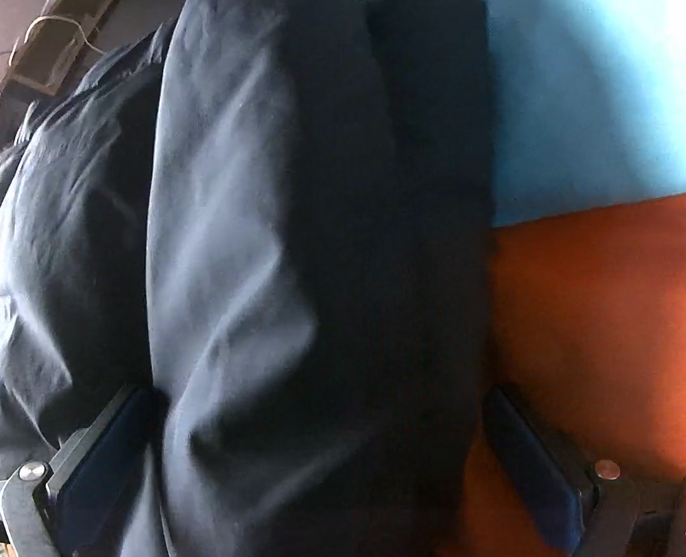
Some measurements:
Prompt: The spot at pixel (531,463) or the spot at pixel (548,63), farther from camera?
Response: The spot at pixel (548,63).

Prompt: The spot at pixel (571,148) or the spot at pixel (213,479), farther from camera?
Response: The spot at pixel (571,148).

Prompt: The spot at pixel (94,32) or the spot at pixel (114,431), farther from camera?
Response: The spot at pixel (94,32).

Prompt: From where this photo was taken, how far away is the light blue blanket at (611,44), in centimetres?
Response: 7.8 centimeters.

